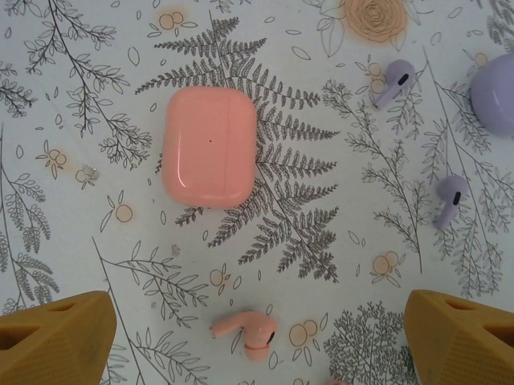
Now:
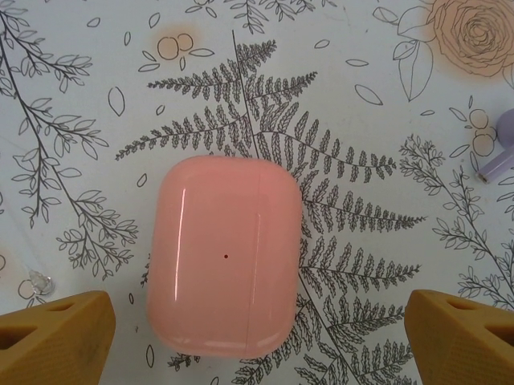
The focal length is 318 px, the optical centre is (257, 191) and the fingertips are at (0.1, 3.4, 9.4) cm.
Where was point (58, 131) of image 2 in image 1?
[95, 75]
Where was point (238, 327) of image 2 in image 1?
[219, 186]
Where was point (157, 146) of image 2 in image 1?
[162, 85]
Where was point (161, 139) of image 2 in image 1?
[164, 81]
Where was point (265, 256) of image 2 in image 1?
[234, 144]
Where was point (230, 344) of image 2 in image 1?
[214, 196]
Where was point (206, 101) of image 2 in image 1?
[193, 56]
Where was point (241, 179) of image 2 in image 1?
[218, 98]
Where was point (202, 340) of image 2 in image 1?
[198, 194]
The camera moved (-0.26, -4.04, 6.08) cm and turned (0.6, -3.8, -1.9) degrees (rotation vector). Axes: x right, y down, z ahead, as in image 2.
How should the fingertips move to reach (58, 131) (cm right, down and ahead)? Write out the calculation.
Match in image 1: (95, 75)
Lens distortion: small
With the camera's turn undone = (95, 75) rotated by (-0.6, 3.8, 1.9) degrees = (125, 77)
Shift in x = 125 − 58 = 67 px
Pixels from centre = 125 − 257 = -132 px
Depth = (focal length × move right − pixels from centre × move ahead) / shift = (318 × (-0.26) − (-132) × 6.08) / 67 = (-82.68 − (-802.56)) / 67 = 719.88 / 67 = 10.7 cm
Right of the camera = (x − centre x) × depth / focal length = (58 − 257) × 10.7 / 318 = -6.7 cm
Down from the camera = (y − centre y) × depth / focal length = (131 − 191) × 10.7 / 318 = -2.0 cm
Offset = (right, down, depth) − fingertips = (-6.7, -2.0, 10.7) − (0.1, 3.4, 9.4) = (-6.8, -5.4, 1.3) cm
Between the fingers? no
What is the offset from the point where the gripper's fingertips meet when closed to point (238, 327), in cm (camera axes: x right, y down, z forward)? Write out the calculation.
Match in image 1: (219, 186)
Lens distortion: small
With the camera's turn undone = (219, 186) rotated by (-0.6, 3.8, 1.9) degrees = (240, 188)
Shift in y = 188 − 327 = -139 px
Pixels from centre = 188 − 191 = -3 px
Depth = (focal length × move down − pixels from centre × move ahead) / shift = (318 × (-4.04) − (-3) × 6.08) / (-139) = (-1284.72 − (-18.24)) / (-139) = -1266.48 / (-139) = 9.1 cm
Right of the camera = (x − centre x) × depth / focal length = (238 − 257) × 9.1 / 318 = -0.5 cm
Down from the camera = (y − centre y) × depth / focal length = (327 − 191) × 9.1 / 318 = 3.9 cm
Offset = (right, down, depth) − fingertips = (-0.5, 3.9, 9.1) − (0.1, 3.4, 9.4) = (-0.6, 0.5, -0.3) cm
Between the fingers? yes
